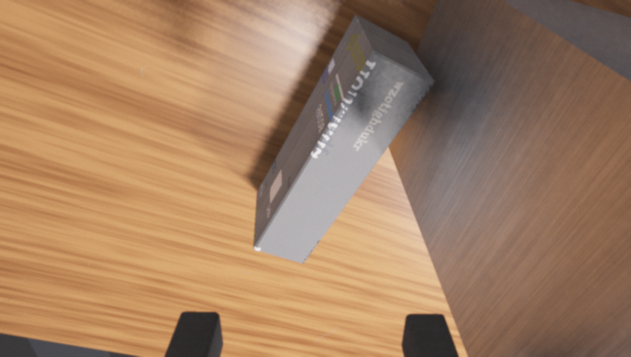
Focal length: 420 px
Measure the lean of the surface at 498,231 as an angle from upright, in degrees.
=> Around 0°.
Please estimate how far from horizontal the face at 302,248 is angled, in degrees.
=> Around 0°.
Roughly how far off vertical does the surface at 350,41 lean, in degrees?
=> Around 0°.
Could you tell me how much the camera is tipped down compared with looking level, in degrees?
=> Around 52°.
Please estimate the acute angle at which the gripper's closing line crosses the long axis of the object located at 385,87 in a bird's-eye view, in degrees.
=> Around 63°.
